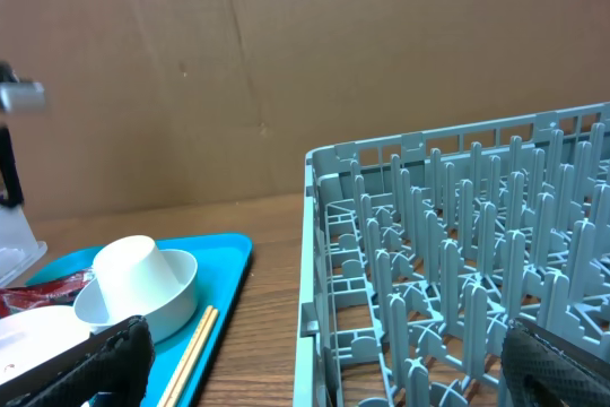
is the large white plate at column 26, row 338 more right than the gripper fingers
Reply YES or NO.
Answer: NO
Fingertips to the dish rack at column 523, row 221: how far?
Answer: about 394 mm
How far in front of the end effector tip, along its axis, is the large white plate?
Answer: about 206 mm
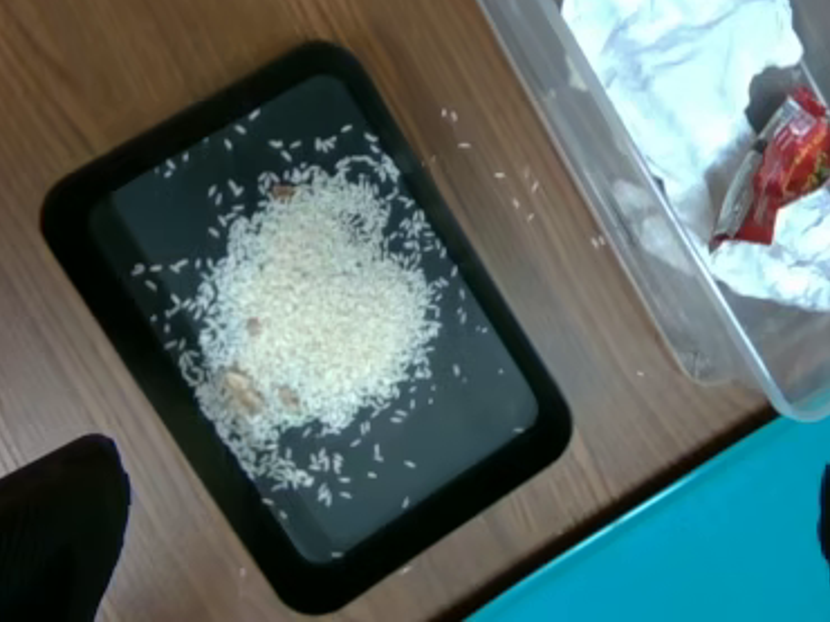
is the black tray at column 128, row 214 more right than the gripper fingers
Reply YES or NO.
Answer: NO
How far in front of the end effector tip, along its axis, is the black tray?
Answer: about 297 mm
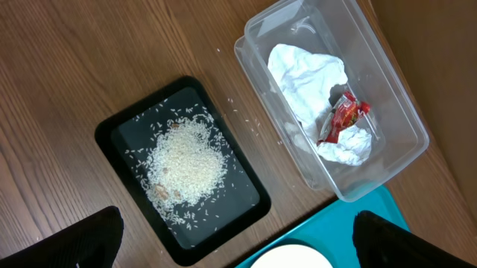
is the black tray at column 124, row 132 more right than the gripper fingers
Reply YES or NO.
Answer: NO
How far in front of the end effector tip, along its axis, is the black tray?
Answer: about 298 mm
